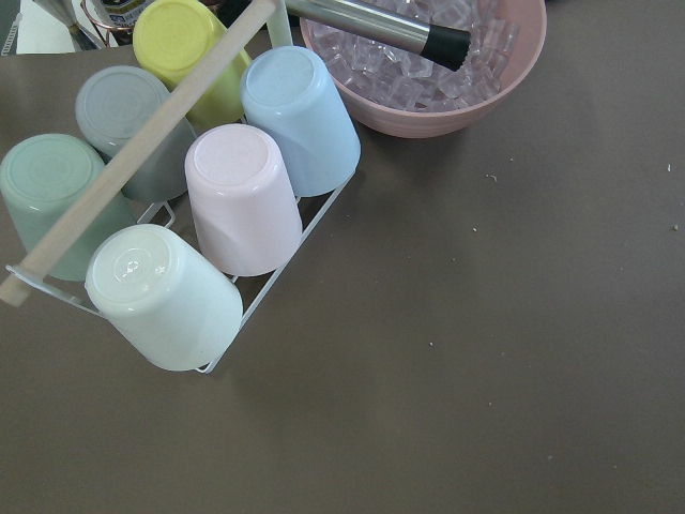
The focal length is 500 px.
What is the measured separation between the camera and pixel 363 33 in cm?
40.7

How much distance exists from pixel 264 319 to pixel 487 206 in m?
0.224

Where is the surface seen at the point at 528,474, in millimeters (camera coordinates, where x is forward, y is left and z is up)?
(389, -145, -168)

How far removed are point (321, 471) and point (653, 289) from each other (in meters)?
0.321

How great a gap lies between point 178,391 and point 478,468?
0.818 ft

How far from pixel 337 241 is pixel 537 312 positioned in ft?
0.600

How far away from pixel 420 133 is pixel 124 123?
0.233 meters

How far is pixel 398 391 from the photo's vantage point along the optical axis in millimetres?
408

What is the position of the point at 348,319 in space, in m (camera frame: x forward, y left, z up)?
(0.425, -0.005, -0.051)

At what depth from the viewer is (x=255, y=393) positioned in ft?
1.341

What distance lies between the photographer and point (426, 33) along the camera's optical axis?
0.411 metres

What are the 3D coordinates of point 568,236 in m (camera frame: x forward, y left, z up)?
(0.445, -0.202, 0.021)

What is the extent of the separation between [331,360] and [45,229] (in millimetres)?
230

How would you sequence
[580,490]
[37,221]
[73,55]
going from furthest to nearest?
[73,55] > [580,490] > [37,221]

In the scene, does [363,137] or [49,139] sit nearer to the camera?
[49,139]

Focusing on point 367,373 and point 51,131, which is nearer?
point 367,373

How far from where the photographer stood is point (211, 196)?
11.43 inches

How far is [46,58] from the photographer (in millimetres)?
505

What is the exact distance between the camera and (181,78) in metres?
0.321

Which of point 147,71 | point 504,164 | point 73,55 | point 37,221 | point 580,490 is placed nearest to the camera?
point 37,221

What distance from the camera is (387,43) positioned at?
1.368 ft

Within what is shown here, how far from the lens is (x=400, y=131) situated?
42.4 cm

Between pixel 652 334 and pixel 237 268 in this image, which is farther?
pixel 652 334
